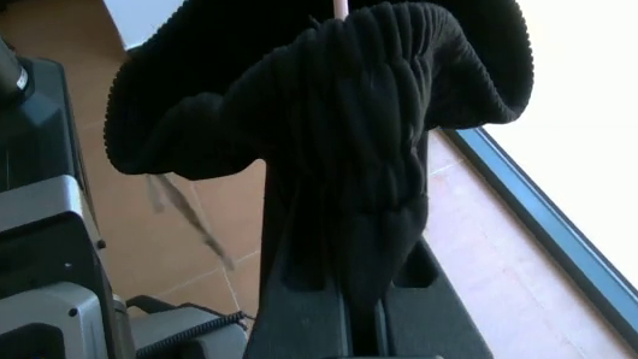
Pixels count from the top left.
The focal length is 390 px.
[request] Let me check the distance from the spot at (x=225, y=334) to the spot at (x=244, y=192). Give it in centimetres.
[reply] 57.8 cm.
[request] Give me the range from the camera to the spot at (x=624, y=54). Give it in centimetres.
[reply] 103.2 cm.
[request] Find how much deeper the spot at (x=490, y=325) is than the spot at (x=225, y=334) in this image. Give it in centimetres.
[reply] 21.9 cm.
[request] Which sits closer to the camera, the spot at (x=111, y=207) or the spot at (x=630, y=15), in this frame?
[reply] The spot at (x=630, y=15).
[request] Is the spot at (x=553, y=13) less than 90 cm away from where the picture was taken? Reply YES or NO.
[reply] NO.
